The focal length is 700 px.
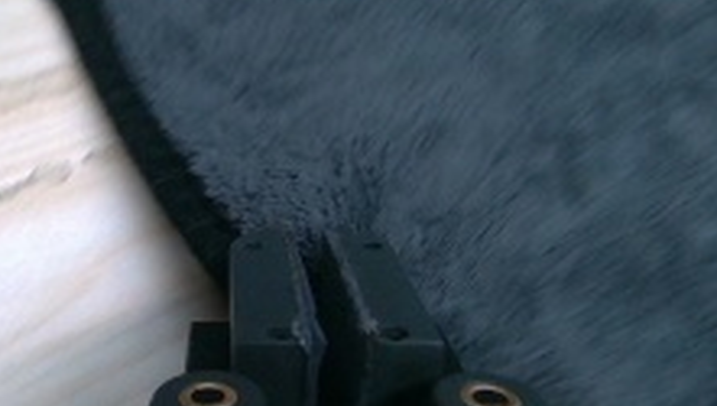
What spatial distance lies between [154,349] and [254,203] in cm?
3.3

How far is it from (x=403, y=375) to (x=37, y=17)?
5.16 inches

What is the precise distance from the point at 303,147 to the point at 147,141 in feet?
0.112

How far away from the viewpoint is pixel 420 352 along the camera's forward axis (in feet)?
0.262

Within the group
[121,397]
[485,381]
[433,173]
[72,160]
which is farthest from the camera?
[433,173]

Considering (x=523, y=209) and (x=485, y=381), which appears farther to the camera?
(x=523, y=209)

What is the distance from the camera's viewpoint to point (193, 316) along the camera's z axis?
0.420 feet

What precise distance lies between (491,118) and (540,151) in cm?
1.4

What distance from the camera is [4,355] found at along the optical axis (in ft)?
0.380

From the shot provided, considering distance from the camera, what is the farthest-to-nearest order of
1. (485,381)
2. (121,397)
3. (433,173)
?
(433,173) > (121,397) > (485,381)

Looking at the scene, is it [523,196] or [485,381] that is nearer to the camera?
[485,381]

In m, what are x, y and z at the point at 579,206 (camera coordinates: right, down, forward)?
(0.049, 0.001, 0.171)

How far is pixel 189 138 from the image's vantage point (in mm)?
141

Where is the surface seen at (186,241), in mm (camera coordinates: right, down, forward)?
(-32, 7, 127)

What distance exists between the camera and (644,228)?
0.172 metres

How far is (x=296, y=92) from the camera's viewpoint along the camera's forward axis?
16.5 cm

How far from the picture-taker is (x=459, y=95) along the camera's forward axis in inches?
7.07

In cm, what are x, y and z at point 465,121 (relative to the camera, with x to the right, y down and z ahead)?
(2.5, -1.9, 17.6)

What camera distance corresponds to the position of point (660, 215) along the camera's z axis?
0.177m

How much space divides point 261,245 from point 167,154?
46 millimetres

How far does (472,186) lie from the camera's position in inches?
6.55

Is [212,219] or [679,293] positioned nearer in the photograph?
[212,219]

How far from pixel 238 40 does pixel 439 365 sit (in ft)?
0.366
